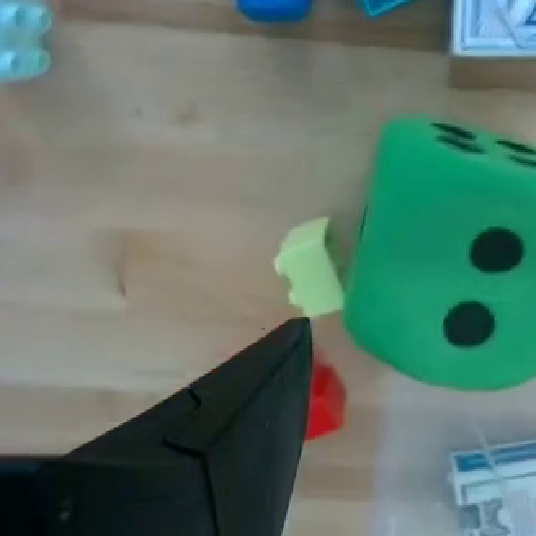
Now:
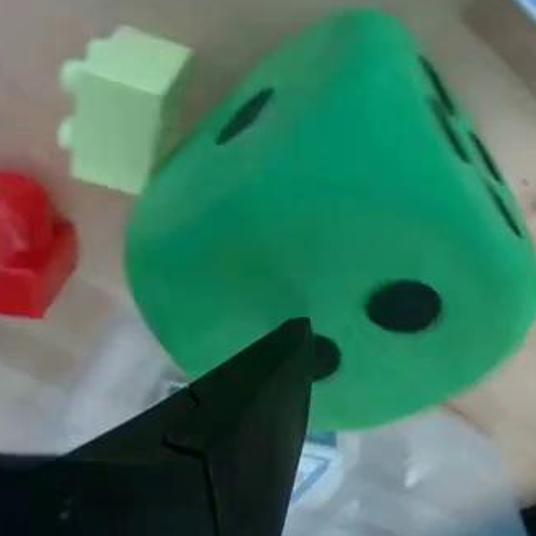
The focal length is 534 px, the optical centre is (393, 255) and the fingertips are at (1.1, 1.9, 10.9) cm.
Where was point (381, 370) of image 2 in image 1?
[521, 303]
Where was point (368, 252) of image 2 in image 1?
[449, 230]
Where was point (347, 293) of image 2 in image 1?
[457, 263]
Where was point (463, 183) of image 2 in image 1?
[480, 162]
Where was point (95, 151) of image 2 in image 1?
[309, 295]
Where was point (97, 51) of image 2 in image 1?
[284, 245]
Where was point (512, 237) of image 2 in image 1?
out of view
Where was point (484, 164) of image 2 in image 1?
[511, 149]
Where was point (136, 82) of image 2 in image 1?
[307, 244]
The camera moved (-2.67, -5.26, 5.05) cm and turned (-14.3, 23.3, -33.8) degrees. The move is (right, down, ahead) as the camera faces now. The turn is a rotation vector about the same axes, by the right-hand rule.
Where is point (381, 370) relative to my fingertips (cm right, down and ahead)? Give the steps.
Match in image 1: (521, 303)
Lens distortion: small
With the camera's turn undone = (521, 303) rotated by (14.3, -23.3, 33.8) degrees = (303, 175)
Disparity in y = 175 - 370 = -195 px
Pixels from centre = 175 - 255 = -80 px
Depth = (focal length · move down - pixels from centre · move ahead) / disparity = (534 · (-5.26) - (-80) · 5.05) / (-195) = (-2808.84 - (-404)) / (-195) = -2404.84 / (-195) = 12.3 cm
Right of the camera = (x - centre x) · depth / focal length = (381 - 393) · 12.3 / 534 = -0.3 cm
Down from the camera = (y - centre y) · depth / focal length = (370 - 255) · 12.3 / 534 = 2.6 cm
From the fingertips = (right, down, depth) - fingertips = (-0.3, 2.6, 12.3) - (1.1, 1.9, 10.9) = (-1.4, 0.7, 1.4) cm
Between the fingers? maybe
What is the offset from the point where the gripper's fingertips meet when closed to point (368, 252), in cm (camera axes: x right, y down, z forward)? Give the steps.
Match in image 1: (449, 230)
Lens distortion: small
With the camera's turn undone = (449, 230) rotated by (14.3, -23.3, 33.8) degrees = (283, 68)
Disparity in y = 68 - 252 = -184 px
Pixels from centre = 68 - 255 = -187 px
Depth = (focal length · move down - pixels from centre · move ahead) / disparity = (534 · (-5.26) - (-187) · 5.05) / (-184) = (-2808.84 - (-944.35)) / (-184) = -1864.49 / (-184) = 10.1 cm
Right of the camera = (x - centre x) · depth / focal length = (368 - 393) · 10.1 / 534 = -0.5 cm
Down from the camera = (y - centre y) · depth / focal length = (252 - 255) · 10.1 / 534 = -0.1 cm
From the fingertips = (right, down, depth) - fingertips = (-0.5, -0.1, 10.1) - (1.1, 1.9, 10.9) = (-1.6, -2.0, -0.8) cm
Between the fingers? no
